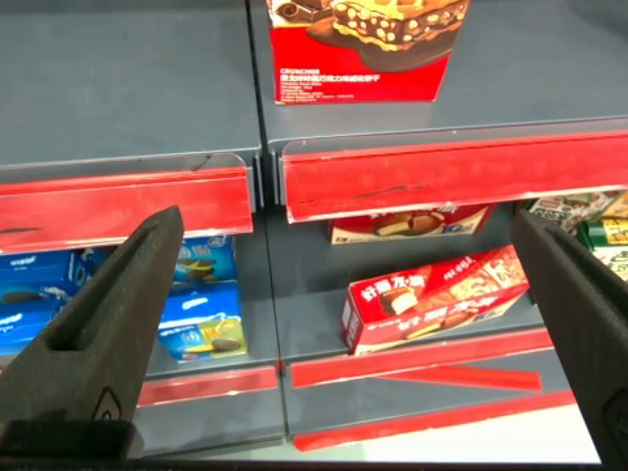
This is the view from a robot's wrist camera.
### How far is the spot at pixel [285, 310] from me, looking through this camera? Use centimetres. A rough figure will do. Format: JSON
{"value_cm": 61}

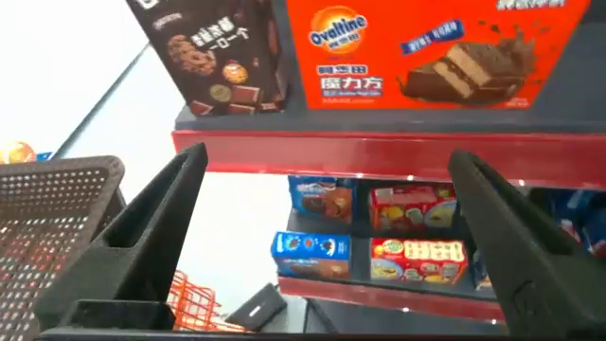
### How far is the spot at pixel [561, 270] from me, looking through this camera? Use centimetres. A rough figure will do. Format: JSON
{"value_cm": 7}

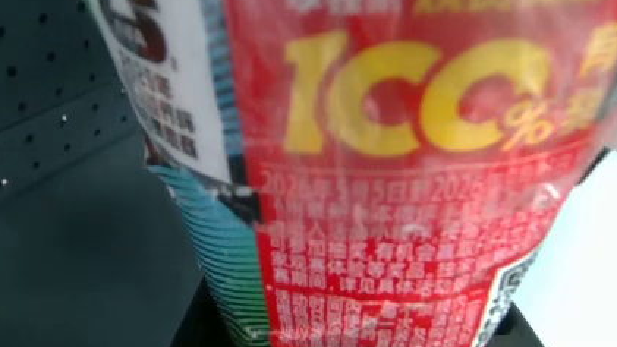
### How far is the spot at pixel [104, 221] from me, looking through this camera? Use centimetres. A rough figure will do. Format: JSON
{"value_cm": 33}

